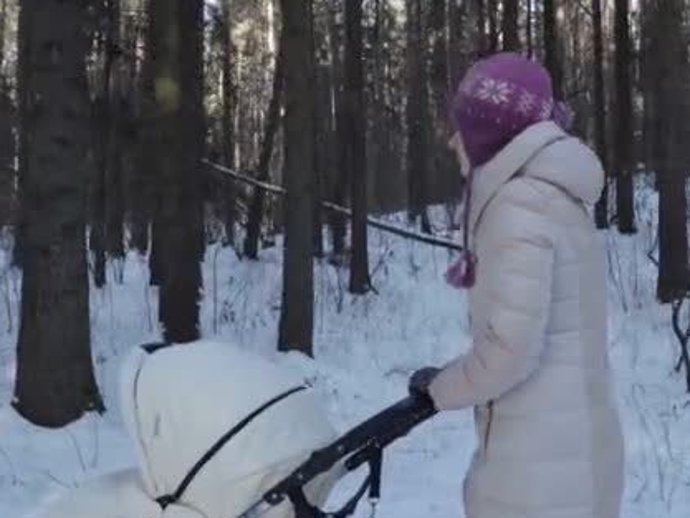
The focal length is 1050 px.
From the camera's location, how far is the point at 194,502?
2922mm

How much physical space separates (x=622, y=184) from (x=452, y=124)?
1726 cm

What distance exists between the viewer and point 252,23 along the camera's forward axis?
36083mm

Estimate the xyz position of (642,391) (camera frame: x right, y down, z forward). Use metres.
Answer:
(2.53, 1.13, 8.89)

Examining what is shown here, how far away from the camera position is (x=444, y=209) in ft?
96.0

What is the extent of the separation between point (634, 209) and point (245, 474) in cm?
2045

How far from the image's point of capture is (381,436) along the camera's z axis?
2.81 m

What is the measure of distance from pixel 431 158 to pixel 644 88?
1140cm

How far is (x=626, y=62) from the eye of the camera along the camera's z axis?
18.6m

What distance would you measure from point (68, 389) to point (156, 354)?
14.3ft

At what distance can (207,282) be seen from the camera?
56.1 ft

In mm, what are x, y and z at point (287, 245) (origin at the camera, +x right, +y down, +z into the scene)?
(-562, -128, 10242)

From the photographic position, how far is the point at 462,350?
11.7m

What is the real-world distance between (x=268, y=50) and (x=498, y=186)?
113 feet

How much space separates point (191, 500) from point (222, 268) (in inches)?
630

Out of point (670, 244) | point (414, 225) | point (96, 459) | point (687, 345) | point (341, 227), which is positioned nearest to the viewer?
point (96, 459)

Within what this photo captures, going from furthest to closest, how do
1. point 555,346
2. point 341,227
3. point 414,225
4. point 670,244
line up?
point 414,225 > point 341,227 > point 670,244 > point 555,346

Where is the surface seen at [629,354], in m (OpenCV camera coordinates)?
(2.86, 0.96, 10.51)

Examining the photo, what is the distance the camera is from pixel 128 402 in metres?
3.14

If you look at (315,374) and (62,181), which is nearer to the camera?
(62,181)

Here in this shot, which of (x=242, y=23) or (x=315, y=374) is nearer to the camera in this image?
(x=315, y=374)

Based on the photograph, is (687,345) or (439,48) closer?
(687,345)

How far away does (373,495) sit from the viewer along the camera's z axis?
2878 mm
